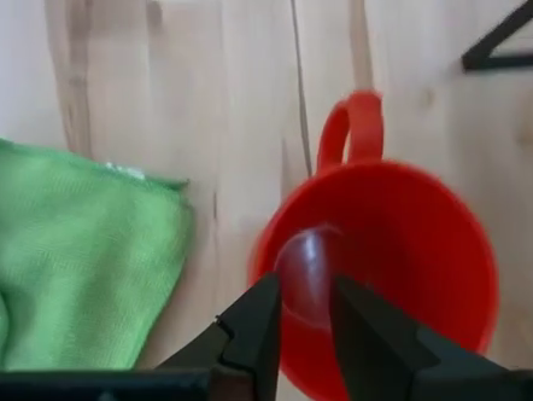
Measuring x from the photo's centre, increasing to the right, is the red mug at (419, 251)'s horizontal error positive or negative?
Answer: positive
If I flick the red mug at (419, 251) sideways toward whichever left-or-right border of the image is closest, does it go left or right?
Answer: right
